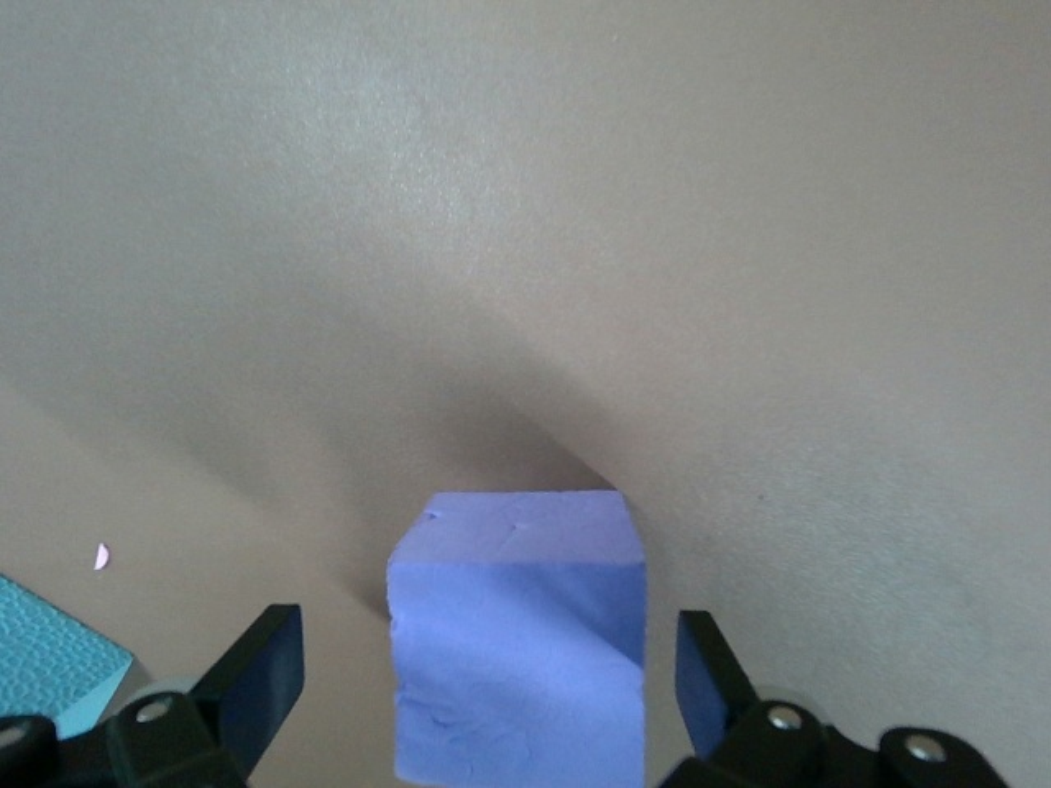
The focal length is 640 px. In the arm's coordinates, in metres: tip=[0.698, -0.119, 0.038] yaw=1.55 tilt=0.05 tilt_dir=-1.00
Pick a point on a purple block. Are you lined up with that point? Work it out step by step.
Purple block: pixel (518, 631)
Going straight down, the gripper lands at: (490, 641)
Gap right in the image ≈ 0.009 m
Gap up in the image ≈ 0.011 m
Image right, in the arm's axes = (cos(yaw), sin(yaw)) = (cos(1.55), sin(1.55)) = (0.021, 1.000)
Image up, in the arm's axes = (-sin(yaw), cos(yaw)) = (-1.000, 0.021)
Move = gap right * image right + gap up * image up = 0.009 * (0.021, 1.000) + 0.011 * (-1.000, 0.021) = (-0.011, 0.009) m
Target = tip + move = (0.698, -0.119) + (-0.011, 0.009) = (0.687, -0.110) m
Length of the move = sqrt((-0.011)^2 + 0.009^2) = 0.014 m
Lined up (within 0.02 m)? 0.014 < 0.02, so yes
